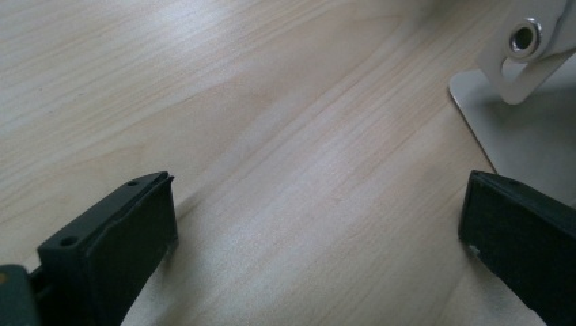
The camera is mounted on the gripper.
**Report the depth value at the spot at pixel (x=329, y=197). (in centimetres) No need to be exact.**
11 cm

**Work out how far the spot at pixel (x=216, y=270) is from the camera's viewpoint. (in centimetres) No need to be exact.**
9 cm

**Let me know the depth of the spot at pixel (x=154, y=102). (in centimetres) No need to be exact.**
12 cm

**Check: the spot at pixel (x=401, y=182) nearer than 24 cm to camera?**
Yes

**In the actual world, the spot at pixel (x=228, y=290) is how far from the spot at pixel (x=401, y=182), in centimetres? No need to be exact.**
7 cm

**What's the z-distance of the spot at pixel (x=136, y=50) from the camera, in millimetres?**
136 mm

